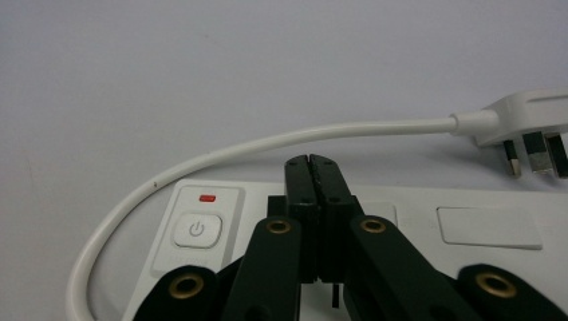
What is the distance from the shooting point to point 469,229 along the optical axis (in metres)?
0.10

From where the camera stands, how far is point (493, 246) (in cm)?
9.5

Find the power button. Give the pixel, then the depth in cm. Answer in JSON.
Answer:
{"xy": [196, 229], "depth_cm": 10.8}

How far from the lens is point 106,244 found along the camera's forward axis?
13.9 centimetres

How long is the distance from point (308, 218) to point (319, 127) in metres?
0.07

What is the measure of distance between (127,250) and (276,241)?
0.10 metres

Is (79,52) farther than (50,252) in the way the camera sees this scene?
Yes

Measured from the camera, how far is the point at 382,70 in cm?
19.2

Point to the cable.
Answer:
(302,137)

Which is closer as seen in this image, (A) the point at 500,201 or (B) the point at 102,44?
(A) the point at 500,201

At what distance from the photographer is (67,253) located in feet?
0.46

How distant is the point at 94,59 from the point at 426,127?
26.4 cm

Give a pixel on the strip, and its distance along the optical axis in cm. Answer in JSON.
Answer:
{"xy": [482, 226], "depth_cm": 9.9}

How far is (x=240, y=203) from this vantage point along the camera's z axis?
0.12m

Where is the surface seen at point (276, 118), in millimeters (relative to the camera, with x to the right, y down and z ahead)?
(-4, -25, 177)

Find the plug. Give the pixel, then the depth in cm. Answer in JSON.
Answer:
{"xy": [529, 126], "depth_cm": 11.6}

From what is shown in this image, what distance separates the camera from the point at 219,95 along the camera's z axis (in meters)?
0.20

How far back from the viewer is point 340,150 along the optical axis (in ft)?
0.51

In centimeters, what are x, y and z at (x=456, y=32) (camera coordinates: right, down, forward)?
(12.4, -9.2, 20.8)

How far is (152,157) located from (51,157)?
6.9cm

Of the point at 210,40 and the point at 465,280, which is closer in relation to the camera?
the point at 465,280
